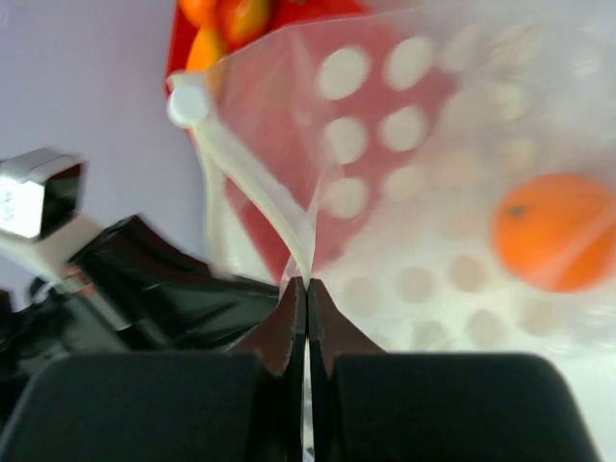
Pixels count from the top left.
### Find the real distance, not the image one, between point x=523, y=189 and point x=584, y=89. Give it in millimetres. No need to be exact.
72 millimeters.

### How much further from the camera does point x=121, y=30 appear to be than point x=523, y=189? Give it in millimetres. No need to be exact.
323 millimeters.

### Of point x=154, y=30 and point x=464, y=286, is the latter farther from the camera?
Nope.

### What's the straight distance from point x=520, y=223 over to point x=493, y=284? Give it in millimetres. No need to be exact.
46 millimeters.

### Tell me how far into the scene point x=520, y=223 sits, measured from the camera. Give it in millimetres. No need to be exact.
250 millimeters.

